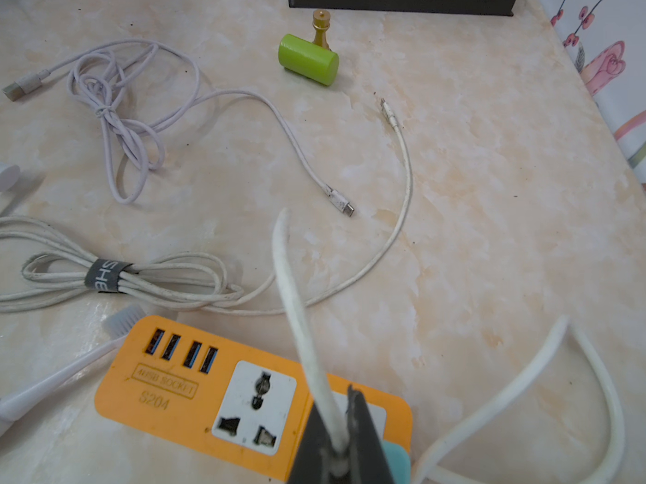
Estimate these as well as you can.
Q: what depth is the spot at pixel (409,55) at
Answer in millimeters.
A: 362mm.
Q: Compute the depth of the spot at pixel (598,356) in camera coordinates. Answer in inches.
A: 8.2in.
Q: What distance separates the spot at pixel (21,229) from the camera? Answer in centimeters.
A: 23.2cm.
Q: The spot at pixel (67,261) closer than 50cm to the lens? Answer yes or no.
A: Yes.
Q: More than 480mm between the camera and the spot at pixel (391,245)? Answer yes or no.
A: No.
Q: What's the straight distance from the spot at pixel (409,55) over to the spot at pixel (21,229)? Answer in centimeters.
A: 39.8cm.
